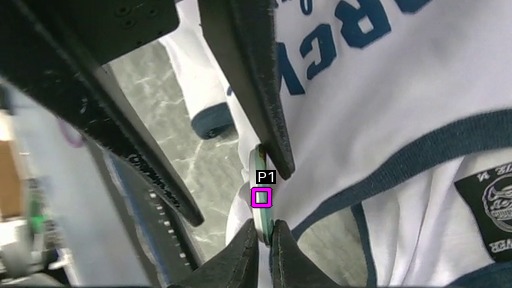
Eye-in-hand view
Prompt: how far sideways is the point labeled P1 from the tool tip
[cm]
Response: left by 0.1

